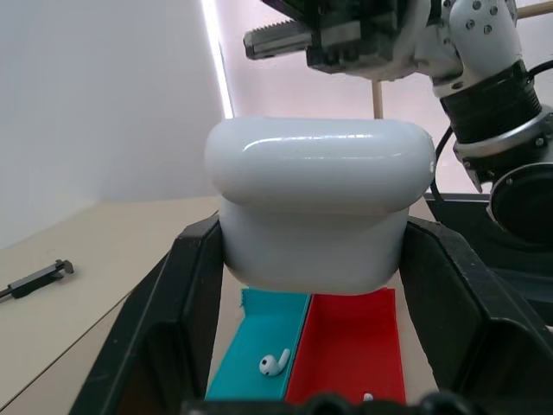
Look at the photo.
the camera and the spot at (x=442, y=274) less than 0.1 meters apart?
A. No B. Yes
-> B
the camera and the spot at (x=386, y=202) less than 0.041 meters apart?
A. Yes B. No
-> B
the camera and the spot at (x=483, y=284) less than 0.08 meters apart?
A. No B. Yes
-> B
